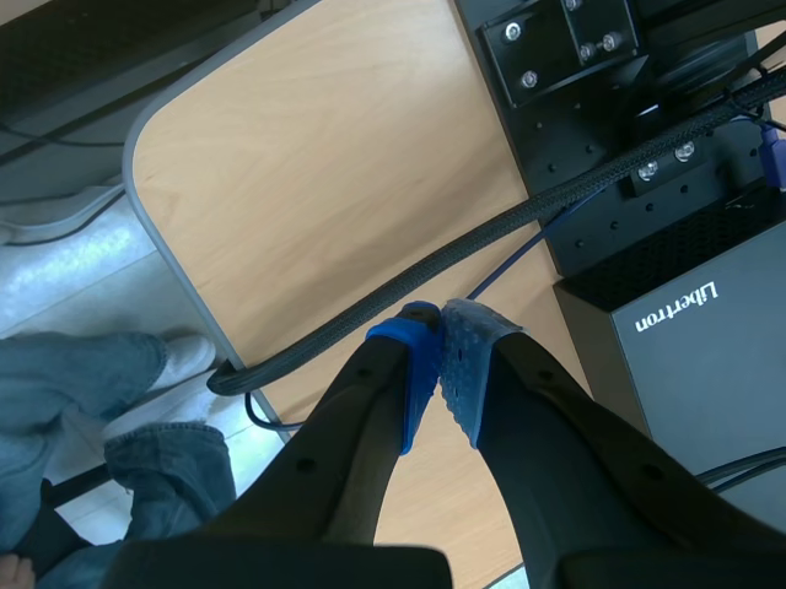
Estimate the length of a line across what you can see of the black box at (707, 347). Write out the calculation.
Physical span ≈ 16.7 cm
Edge pixels: (664, 230), (747, 454)
Span in pixels = √((747 − 664)² + (454 − 230)²) = 239 px
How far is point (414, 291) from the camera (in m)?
0.341
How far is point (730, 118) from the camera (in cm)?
26.2
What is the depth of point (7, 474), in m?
0.585
